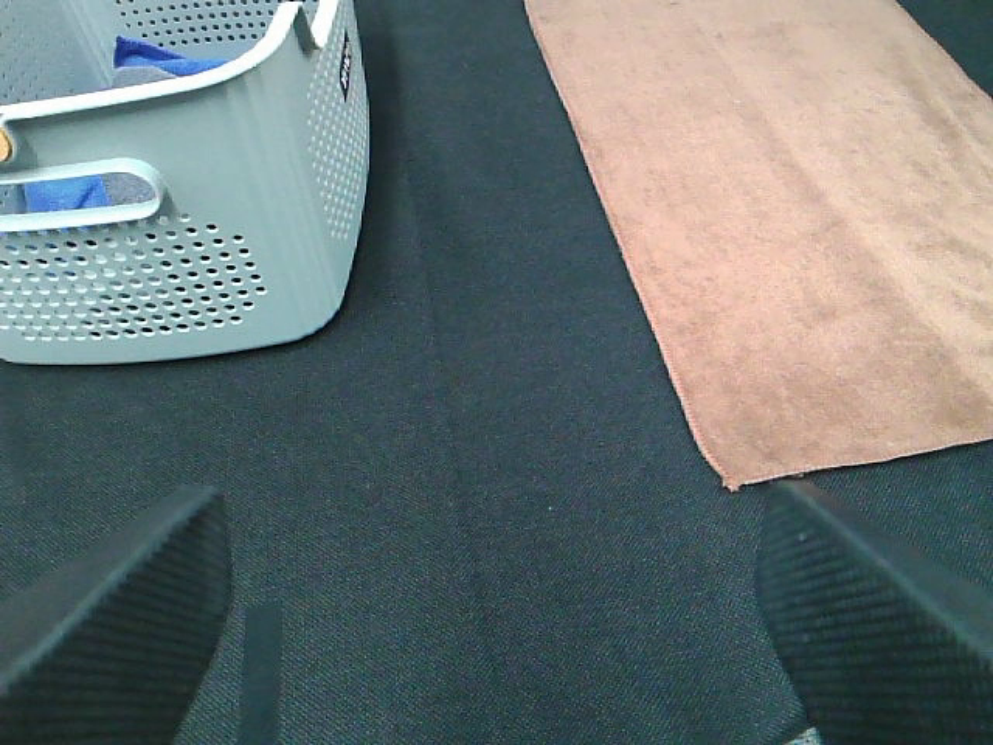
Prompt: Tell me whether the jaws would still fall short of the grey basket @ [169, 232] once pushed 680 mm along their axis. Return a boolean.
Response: False

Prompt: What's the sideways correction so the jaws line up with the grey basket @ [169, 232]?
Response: Best guess: 161 mm to the left.

